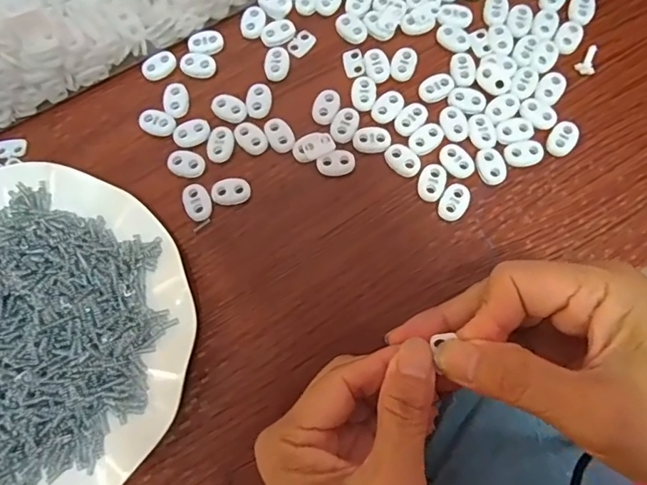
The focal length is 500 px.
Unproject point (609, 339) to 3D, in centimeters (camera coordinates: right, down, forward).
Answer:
(10.8, 3.7, 19.0)

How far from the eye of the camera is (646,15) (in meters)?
0.326

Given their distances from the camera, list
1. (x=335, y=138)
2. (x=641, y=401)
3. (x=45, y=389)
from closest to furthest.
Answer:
(x=641, y=401)
(x=45, y=389)
(x=335, y=138)

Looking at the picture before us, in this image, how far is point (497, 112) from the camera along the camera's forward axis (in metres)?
0.304

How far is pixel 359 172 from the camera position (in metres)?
0.301

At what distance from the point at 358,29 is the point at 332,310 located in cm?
17.9

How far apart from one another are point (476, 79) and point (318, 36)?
0.104 m

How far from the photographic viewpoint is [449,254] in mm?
288

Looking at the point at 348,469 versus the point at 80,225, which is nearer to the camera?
the point at 348,469

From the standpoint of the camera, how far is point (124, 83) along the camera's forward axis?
32.5 centimetres

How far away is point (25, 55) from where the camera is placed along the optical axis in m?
0.280

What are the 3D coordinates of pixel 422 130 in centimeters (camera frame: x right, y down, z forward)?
(6.0, -6.7, 30.2)

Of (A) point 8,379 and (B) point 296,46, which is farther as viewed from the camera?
(B) point 296,46

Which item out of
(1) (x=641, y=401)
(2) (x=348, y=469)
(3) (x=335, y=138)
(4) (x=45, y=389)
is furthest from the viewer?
(3) (x=335, y=138)

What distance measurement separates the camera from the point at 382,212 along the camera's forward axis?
0.294 meters

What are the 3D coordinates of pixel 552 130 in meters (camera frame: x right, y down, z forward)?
(0.137, -0.067, 0.301)

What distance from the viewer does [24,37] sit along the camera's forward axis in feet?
0.900

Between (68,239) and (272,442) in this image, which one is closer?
(272,442)

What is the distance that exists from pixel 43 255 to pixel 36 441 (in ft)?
0.311

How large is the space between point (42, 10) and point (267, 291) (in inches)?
8.18

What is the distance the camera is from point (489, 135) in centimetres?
30.0

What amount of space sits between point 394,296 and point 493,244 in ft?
0.213

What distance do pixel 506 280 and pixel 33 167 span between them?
0.256 meters
